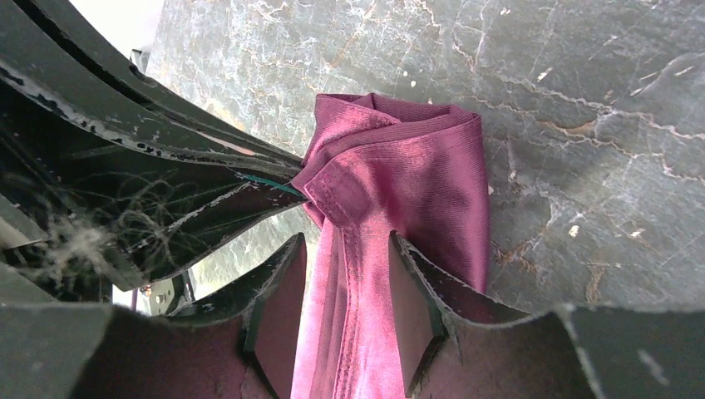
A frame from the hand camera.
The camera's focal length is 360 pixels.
| nearer of the spot at column 127, row 224 and the spot at column 313, row 353 | The spot at column 127, row 224. |
| the spot at column 276, row 265 camera depth | 11 centimetres. |
| larger camera distance the spot at column 293, row 146 or the spot at column 520, row 150 | The spot at column 293, row 146. |
| the spot at column 313, row 353 distance from the spot at column 373, row 317 | 4 centimetres. |
| sensor-to-spot at column 61, row 183 distance | 9 centimetres. |
| distance camera to the spot at column 373, row 317 | 16 centimetres. |
